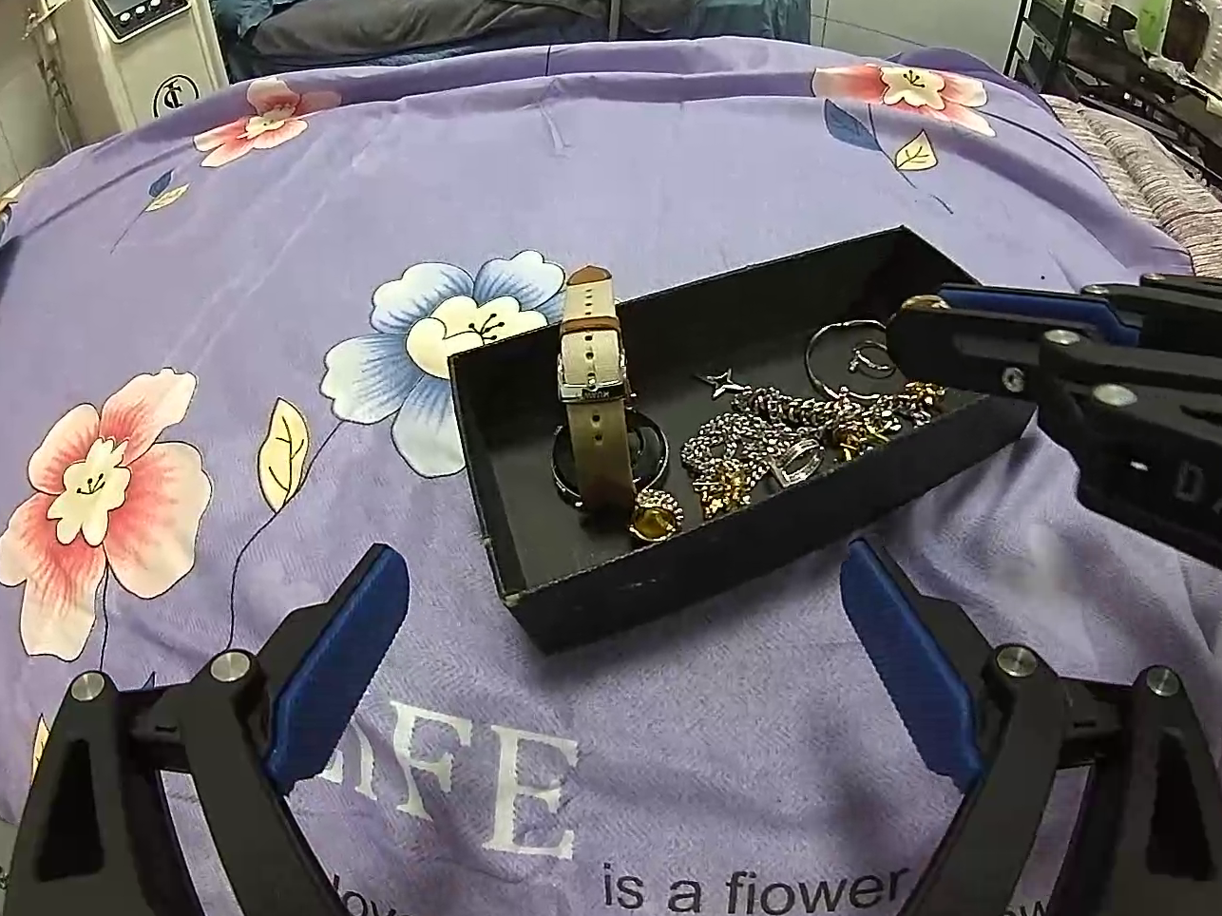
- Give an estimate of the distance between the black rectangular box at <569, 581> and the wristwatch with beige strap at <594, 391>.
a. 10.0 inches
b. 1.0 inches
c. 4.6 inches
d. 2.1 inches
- d. 2.1 inches
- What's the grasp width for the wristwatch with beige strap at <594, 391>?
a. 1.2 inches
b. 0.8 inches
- b. 0.8 inches
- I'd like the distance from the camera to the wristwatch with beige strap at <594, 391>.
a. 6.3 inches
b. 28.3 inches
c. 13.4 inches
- a. 6.3 inches
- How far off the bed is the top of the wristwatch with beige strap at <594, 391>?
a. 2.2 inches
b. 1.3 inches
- a. 2.2 inches
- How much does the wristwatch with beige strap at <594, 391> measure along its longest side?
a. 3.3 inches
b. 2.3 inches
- a. 3.3 inches
